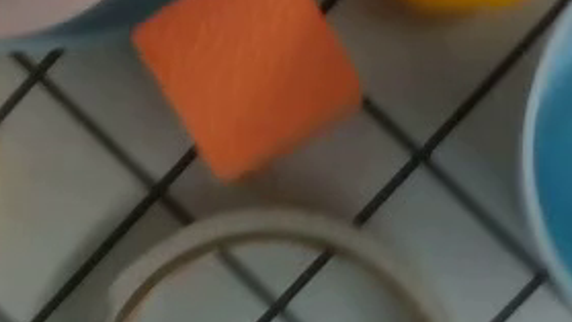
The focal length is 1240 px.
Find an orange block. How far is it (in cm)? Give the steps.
Location: (244, 56)
Edge pixels: (174, 106), (323, 16)
Span in pixels = √((323 - 174)² + (106 - 16)²) = 174 px
Physical span ≈ 3.8 cm
Distance = focal length × physical span / span in pixels = 1240 × 3.8 / 174 = 27.1 cm
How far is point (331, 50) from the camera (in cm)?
27.2
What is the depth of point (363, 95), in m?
0.297
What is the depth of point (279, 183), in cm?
30.0
